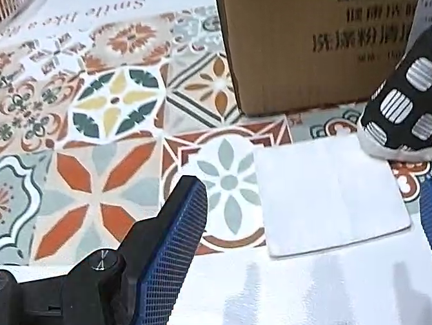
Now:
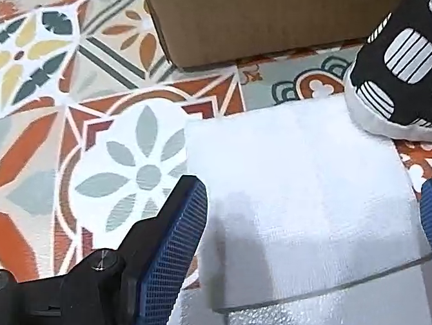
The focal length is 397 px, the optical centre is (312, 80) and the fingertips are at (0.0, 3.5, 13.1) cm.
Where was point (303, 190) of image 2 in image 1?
[330, 190]
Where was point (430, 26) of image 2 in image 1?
[407, 88]
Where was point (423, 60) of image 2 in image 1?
[403, 109]
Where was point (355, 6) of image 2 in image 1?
[364, 75]
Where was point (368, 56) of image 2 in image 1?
[371, 107]
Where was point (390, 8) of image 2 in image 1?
[384, 77]
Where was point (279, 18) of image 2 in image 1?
[315, 84]
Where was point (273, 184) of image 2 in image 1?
[311, 186]
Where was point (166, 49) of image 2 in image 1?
[239, 103]
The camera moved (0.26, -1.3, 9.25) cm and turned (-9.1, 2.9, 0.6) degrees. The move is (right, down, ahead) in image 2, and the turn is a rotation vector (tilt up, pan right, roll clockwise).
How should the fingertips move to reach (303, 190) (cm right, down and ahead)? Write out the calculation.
In image 1: (330, 190)
Lens distortion: small
With the camera's turn undone = (330, 190) rotated by (9.1, -2.9, -0.6) degrees = (310, 124)
Parallax in y = 124 - 190 = -66 px
Pixels from centre = 124 - 80 = 44 px
Depth = (focal length * move down - pixels from centre * move ahead) / parallax = (397 * (-1.3) - 44 * 9.25) / (-66) = (-516.1 - 407) / (-66) = -923.1 / (-66) = 14.0 cm
Right of the camera = (x - centre x) * depth / focal length = (303 - 312) * 14.0 / 397 = -0.3 cm
Down from the camera = (y - centre y) * depth / focal length = (190 - 80) * 14.0 / 397 = 3.9 cm
From the fingertips = (right, down, depth) - fingertips = (-0.3, 3.9, 14.0) - (0.0, 3.5, 13.1) = (-0.3, 0.4, 0.9) cm
If I closed now, would that point be between the fingertips? maybe
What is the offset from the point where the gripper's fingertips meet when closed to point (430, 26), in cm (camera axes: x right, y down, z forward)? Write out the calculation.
In image 1: (407, 88)
Lens distortion: small
With the camera's turn undone = (407, 88) rotated by (9.1, -2.9, -0.6) degrees = (387, 24)
Parallax in x = 387 - 430 = -43 px
Pixels from centre = 387 - 312 = 75 px
Depth = (focal length * move right - pixels from centre * move ahead) / parallax = (397 * 0.26 - 75 * 9.25) / (-43) = (103.22 - 693.75) / (-43) = -590.53 / (-43) = 13.7 cm
Right of the camera = (x - centre x) * depth / focal length = (430 - 312) * 13.7 / 397 = 4.1 cm
Down from the camera = (y - centre y) * depth / focal length = (26 - 80) * 13.7 / 397 = -1.9 cm
From the fingertips = (right, down, depth) - fingertips = (4.1, -1.9, 13.7) - (0.0, 3.5, 13.1) = (4.1, -5.4, 0.6) cm
If I closed now, would that point be between the fingertips? no
